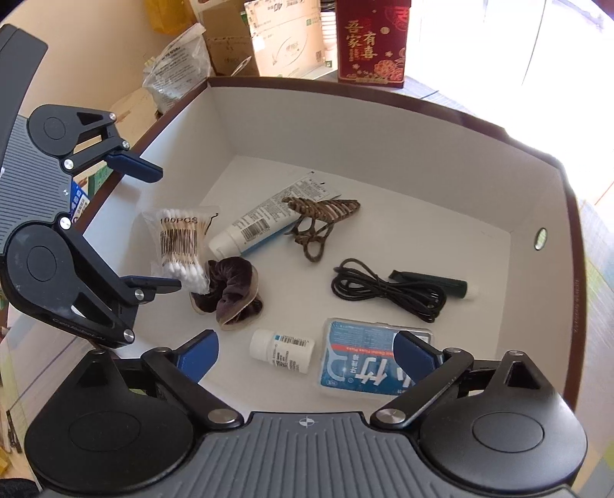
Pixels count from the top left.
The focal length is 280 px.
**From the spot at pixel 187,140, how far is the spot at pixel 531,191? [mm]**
315

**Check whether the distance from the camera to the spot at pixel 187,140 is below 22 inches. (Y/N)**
Y

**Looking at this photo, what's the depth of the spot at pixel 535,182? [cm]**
16.5

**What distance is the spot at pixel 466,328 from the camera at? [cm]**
19.7

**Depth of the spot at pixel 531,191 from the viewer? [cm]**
17.4

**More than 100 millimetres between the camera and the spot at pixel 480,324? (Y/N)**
Y

